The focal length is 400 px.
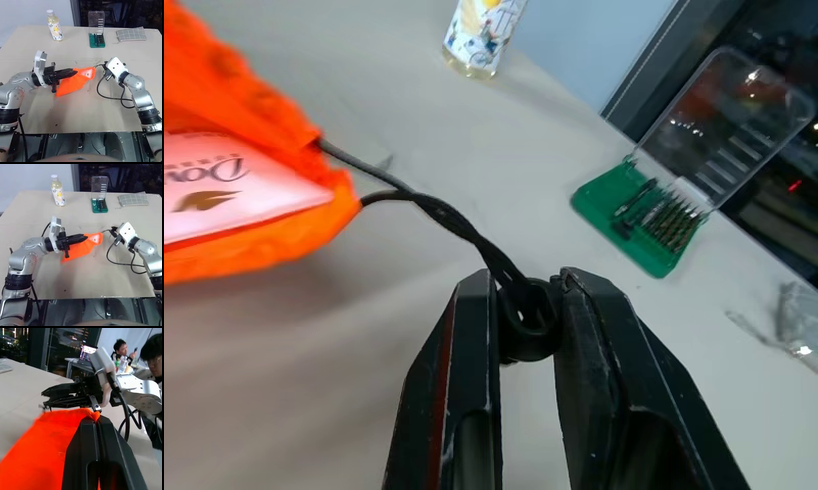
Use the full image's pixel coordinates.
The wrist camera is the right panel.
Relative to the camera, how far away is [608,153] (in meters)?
0.482

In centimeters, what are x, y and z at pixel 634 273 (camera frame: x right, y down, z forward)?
(12.1, 2.3, 32.9)

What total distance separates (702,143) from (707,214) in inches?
2.81

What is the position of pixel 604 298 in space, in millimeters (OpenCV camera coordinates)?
(22, 10, 77)

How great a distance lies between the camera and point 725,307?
35.6cm

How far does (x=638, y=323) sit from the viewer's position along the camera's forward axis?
0.229ft

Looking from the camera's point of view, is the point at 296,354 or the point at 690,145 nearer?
the point at 296,354

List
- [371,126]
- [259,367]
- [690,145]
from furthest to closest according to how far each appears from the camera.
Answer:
[690,145], [371,126], [259,367]

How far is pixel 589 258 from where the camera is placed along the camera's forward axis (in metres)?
0.317

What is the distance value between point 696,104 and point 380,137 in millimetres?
306

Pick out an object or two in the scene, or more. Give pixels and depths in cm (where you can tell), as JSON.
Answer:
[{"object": "thin black cord", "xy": [442, 213]}, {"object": "white tube", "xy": [225, 194], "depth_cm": 12.7}]

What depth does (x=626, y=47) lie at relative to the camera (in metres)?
0.670

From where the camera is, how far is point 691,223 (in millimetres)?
396

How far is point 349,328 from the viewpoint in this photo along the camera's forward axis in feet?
0.615

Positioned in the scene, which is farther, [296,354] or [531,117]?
[531,117]

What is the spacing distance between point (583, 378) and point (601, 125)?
0.529m

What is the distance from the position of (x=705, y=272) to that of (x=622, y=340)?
1.213ft

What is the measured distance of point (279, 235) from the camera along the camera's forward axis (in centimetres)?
12.4
